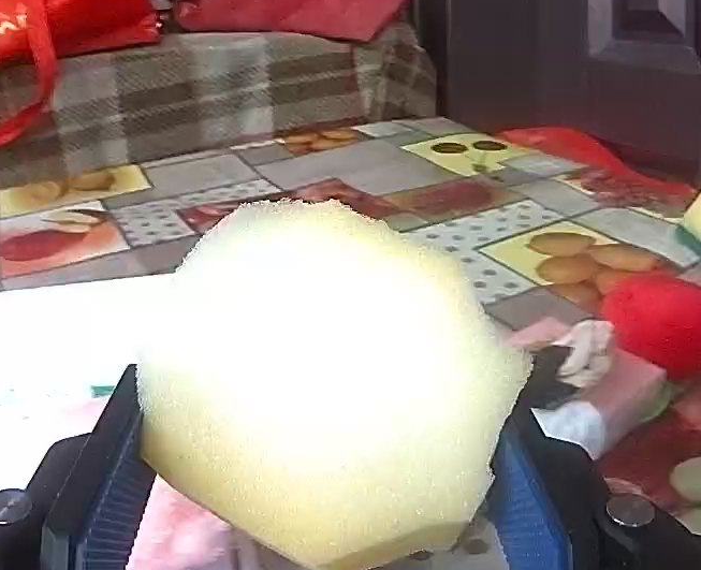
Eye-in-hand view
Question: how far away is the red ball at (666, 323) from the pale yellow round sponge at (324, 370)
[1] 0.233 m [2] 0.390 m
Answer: 1

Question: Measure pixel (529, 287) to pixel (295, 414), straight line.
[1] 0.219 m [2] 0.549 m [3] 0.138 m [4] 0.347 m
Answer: 4

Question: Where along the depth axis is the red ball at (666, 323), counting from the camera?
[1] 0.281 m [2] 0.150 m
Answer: 1

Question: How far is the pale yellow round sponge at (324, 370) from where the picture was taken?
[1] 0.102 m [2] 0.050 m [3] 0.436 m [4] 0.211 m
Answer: 1

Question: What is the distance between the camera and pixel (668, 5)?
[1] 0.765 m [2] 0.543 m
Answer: 1

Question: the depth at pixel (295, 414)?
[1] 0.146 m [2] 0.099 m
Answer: 2

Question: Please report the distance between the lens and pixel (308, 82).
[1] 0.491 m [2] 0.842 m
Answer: 2

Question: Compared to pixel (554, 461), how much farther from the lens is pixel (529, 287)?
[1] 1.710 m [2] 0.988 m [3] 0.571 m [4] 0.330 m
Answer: 4

